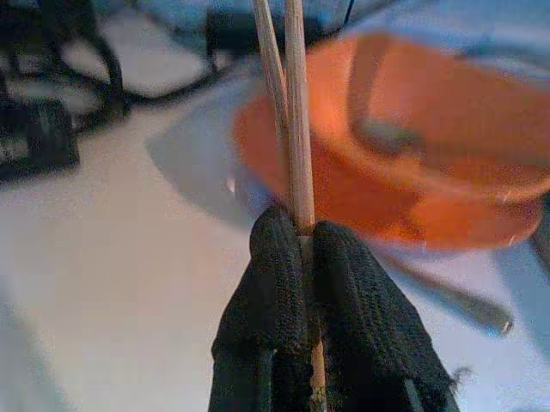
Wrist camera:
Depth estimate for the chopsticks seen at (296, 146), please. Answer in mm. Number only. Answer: 99
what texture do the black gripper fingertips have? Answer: fine ribbed, fabric-like texture
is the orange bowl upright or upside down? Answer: upright
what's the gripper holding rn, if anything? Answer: thin wooden sticks, like chopsticks
